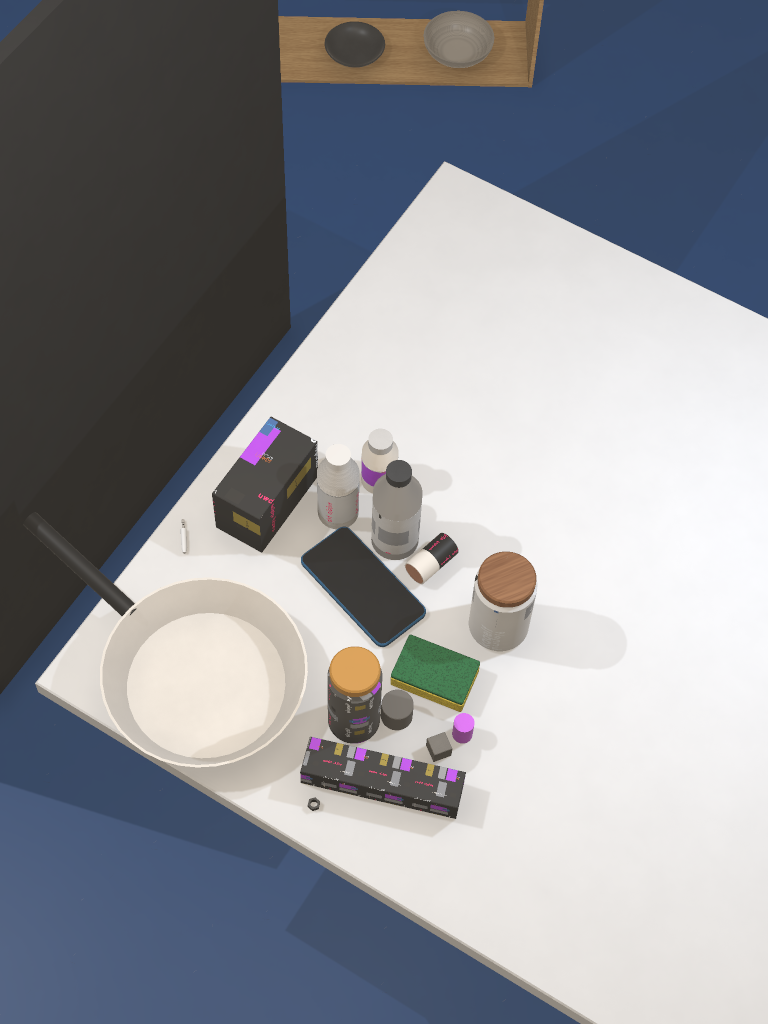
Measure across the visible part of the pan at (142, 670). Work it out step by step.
Actual span ≈ 19.1 cm
Edge pixels: (121, 732), (172, 583)
Span in the image = √((172 − 121)² + (732 − 583)²) = 157 px
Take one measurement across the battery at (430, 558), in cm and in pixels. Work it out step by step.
Actual span ≈ 6.7 cm
Edge pixels: (410, 576), (452, 540)
Span in the image = √((452 − 410)² + (576 − 540)²) = 55 px
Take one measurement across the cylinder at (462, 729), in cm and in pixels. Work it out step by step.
Actual span ≈ 3.5 cm
Edge pixels: (460, 742), (465, 713)
Span in the image = √((465 − 460)² + (742 − 713)²) = 29 px
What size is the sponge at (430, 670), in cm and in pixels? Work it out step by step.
Actual span ≈ 9.3 cm
Edge pixels: (398, 658), (471, 687)
Span in the image = √((471 − 398)² + (687 − 658)²) = 79 px
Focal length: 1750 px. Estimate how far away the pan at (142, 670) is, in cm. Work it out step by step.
Distance from the camera = focal length × actual span ÷ span in the image = 1750 × 19.1 ÷ 157 = 212.9 cm
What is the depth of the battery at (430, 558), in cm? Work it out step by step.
Distance from the camera = focal length × actual span ÷ span in the image = 1750 × 6.7 ÷ 55 = 213.2 cm
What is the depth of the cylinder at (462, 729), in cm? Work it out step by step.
Distance from the camera = focal length × actual span ÷ span in the image = 1750 × 3.5 ÷ 29 = 211.2 cm
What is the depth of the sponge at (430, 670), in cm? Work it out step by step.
Distance from the camera = focal length × actual span ÷ span in the image = 1750 × 9.3 ÷ 79 = 206.0 cm
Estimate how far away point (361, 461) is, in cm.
216.7
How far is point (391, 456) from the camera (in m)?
2.14
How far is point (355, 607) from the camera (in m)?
2.11
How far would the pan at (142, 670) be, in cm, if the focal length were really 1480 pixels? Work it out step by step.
Distance from the camera = focal length × actual span ÷ span in the image = 1480 × 19.1 ÷ 157 = 180.1 cm
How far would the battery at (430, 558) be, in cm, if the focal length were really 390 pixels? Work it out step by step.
Distance from the camera = focal length × actual span ÷ span in the image = 390 × 6.7 ÷ 55 = 47.5 cm
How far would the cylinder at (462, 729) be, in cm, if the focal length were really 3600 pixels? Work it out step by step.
Distance from the camera = focal length × actual span ÷ span in the image = 3600 × 3.5 ÷ 29 = 434.5 cm
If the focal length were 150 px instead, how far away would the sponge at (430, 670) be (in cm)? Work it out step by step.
Distance from the camera = focal length × actual span ÷ span in the image = 150 × 9.3 ÷ 79 = 17.7 cm
